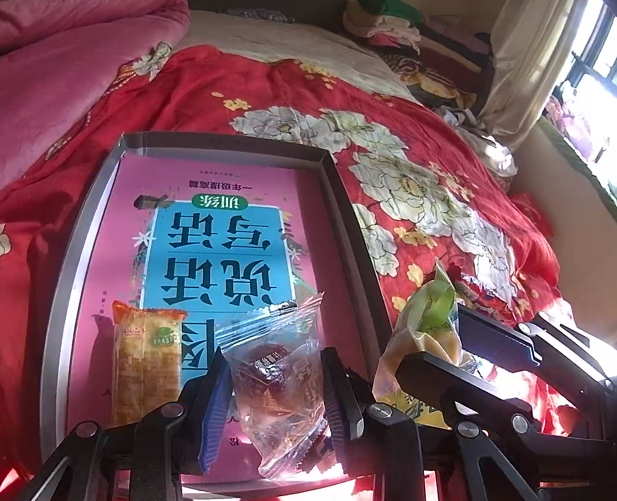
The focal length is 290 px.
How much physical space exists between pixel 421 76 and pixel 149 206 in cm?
169.1

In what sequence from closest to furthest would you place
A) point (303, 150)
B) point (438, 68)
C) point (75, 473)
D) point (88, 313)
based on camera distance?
point (75, 473) < point (88, 313) < point (303, 150) < point (438, 68)

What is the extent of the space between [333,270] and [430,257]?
0.386 ft

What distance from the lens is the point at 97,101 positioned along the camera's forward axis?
11.79 inches

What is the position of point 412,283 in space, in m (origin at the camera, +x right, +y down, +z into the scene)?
(0.100, 0.030, 0.269)

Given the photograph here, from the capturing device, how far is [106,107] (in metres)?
0.29

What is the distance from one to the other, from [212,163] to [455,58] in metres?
1.83

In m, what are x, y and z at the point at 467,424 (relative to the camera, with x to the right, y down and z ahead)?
(0.048, 0.048, 0.065)

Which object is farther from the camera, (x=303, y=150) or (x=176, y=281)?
(x=303, y=150)

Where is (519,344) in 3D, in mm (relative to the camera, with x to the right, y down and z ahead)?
(94, 37, 99)

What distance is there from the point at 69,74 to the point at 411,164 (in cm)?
51.8

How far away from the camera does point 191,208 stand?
24.4cm

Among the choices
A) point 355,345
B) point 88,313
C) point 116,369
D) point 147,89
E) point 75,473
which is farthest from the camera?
point 147,89

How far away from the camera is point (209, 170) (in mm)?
277

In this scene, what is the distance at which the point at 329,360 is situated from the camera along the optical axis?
0.348 feet

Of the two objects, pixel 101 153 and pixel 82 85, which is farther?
pixel 82 85

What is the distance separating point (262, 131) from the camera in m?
0.36

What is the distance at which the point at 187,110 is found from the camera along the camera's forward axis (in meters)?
0.34

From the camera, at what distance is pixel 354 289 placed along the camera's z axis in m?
0.24

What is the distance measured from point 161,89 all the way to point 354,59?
2.761ft

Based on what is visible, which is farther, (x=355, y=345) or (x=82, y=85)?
(x=82, y=85)

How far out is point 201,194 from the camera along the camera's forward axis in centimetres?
25.7

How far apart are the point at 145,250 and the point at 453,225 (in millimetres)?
336
